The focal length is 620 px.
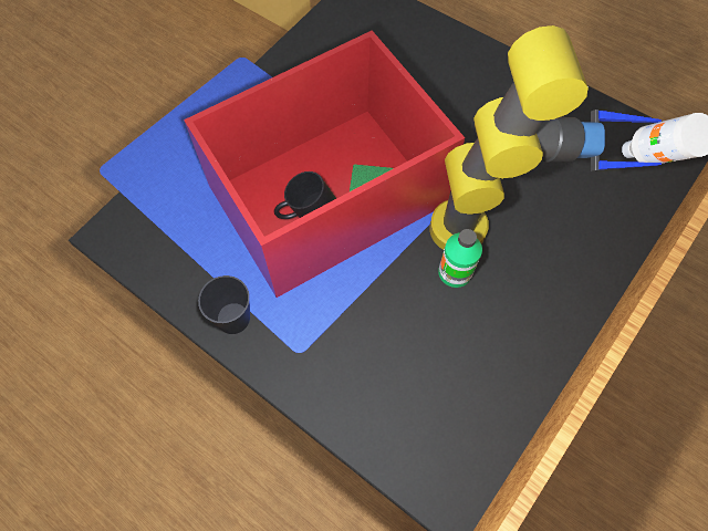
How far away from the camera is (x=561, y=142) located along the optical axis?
3.159ft

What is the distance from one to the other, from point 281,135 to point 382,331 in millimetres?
456

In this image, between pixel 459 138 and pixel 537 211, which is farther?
pixel 537 211

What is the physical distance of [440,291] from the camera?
1199 millimetres

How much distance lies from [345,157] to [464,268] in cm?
37.8

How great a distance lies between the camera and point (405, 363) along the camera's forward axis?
1137 mm

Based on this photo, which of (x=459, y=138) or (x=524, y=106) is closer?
(x=524, y=106)

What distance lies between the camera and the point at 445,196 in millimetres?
1243

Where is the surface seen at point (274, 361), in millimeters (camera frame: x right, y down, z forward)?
(-146, 177, 1138)

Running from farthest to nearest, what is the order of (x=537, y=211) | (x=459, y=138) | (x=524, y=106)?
(x=537, y=211)
(x=459, y=138)
(x=524, y=106)

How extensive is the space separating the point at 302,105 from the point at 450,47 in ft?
1.46

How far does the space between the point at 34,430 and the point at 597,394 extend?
1.62m

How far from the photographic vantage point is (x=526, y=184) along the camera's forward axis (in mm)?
1303

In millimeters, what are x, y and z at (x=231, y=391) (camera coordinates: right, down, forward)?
(-373, 383, 1872)

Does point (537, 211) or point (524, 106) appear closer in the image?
point (524, 106)

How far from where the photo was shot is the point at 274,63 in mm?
1448

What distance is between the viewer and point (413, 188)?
3.715 ft

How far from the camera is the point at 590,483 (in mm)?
1766

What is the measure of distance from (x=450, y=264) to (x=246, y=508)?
1026 mm

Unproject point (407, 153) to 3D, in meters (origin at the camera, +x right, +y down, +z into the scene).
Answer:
(0.111, -0.234, 1.301)

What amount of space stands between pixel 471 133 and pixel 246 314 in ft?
2.10

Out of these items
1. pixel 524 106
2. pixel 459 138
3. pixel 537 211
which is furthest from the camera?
pixel 537 211

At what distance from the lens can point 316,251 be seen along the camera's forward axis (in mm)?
1123
